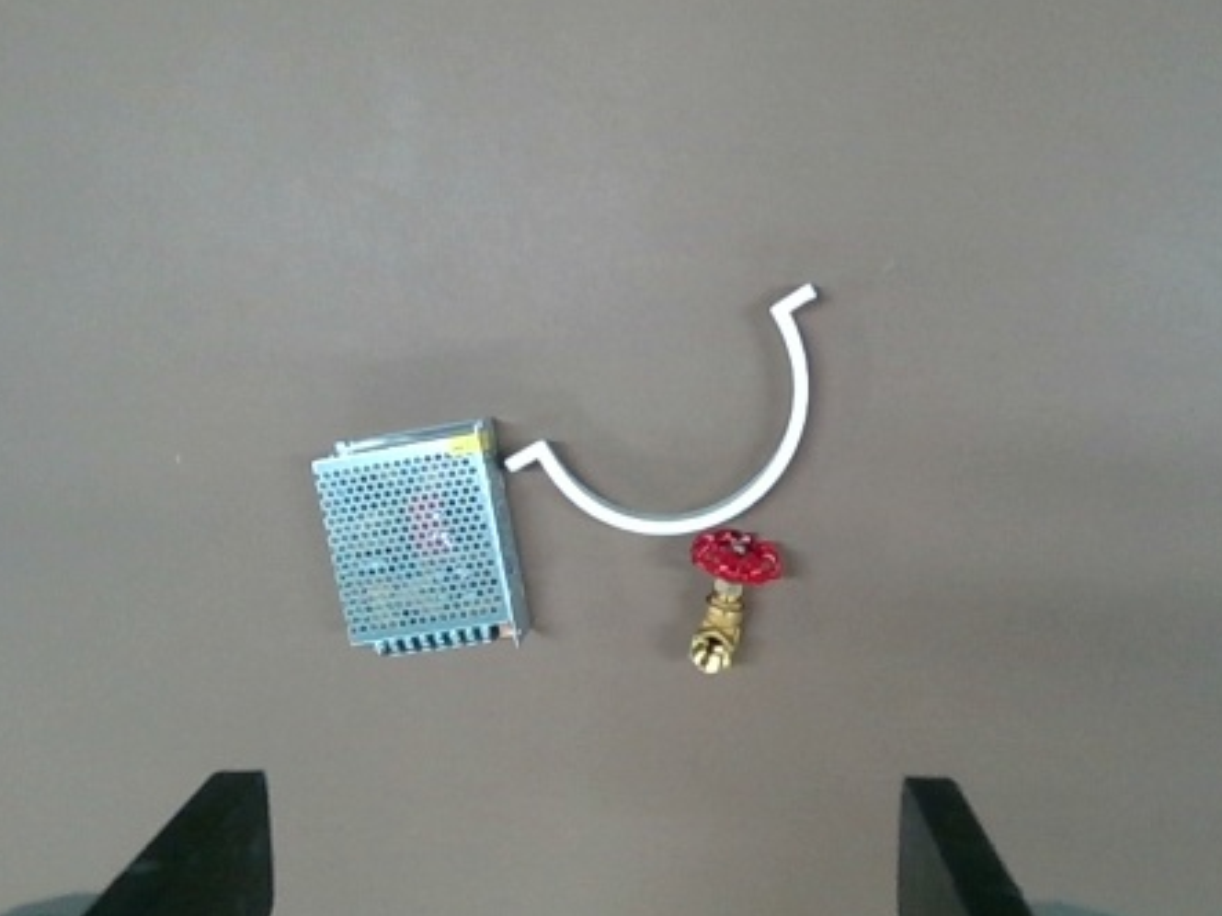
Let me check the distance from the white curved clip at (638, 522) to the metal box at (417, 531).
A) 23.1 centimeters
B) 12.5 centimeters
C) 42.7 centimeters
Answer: B)
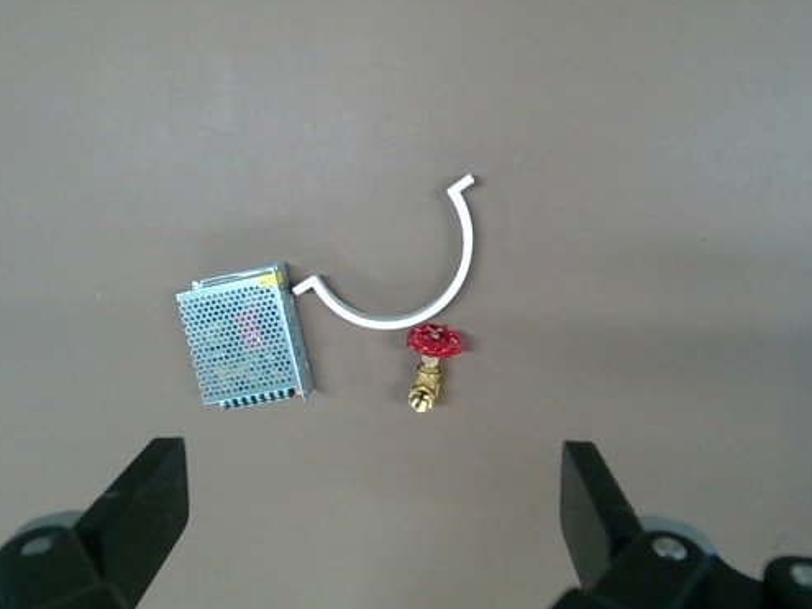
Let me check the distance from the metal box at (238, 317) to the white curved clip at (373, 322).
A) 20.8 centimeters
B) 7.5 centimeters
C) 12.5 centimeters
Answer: C)
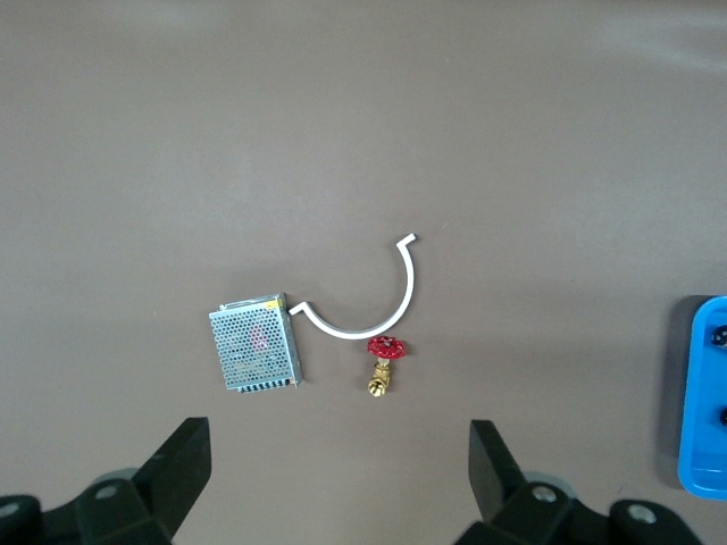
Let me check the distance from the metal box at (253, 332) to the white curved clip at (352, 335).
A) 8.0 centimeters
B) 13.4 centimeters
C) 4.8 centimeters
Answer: B)
